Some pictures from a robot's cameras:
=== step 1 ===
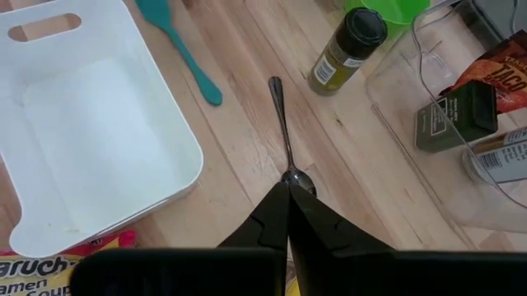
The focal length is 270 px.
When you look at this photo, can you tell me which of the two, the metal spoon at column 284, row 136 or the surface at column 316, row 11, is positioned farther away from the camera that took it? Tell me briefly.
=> It's the surface at column 316, row 11.
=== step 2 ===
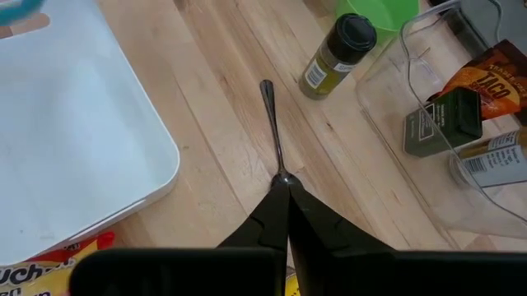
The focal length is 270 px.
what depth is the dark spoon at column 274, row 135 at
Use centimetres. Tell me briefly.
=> 32.0 cm or so.
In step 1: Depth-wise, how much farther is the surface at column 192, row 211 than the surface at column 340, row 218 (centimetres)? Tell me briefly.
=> Estimated 20.5 cm.
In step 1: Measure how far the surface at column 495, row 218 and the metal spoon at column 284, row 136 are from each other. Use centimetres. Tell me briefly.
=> My estimate is 25.0 cm.
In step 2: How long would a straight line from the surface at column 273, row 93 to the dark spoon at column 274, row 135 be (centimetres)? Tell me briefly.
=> Straight line: 5.6 cm.
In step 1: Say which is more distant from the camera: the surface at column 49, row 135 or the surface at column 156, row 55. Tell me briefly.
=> I'd go with the surface at column 156, row 55.
